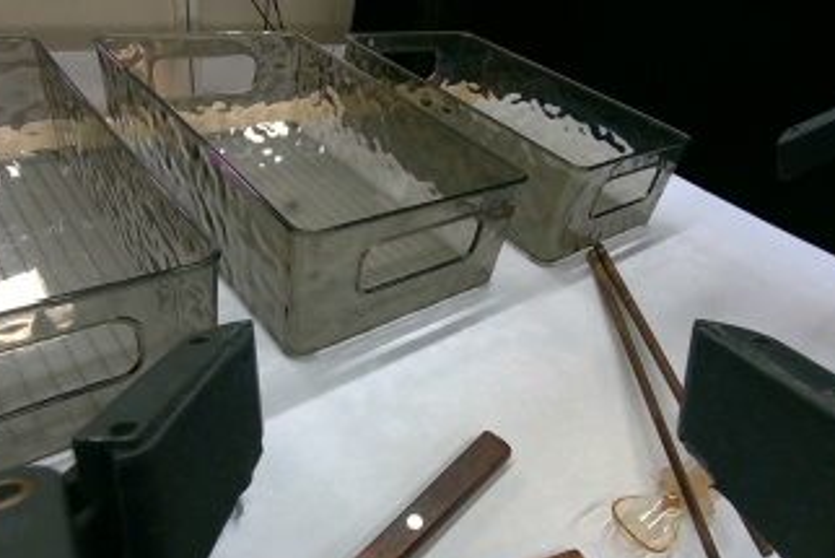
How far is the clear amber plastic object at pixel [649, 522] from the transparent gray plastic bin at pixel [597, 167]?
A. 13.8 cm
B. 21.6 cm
B. 21.6 cm
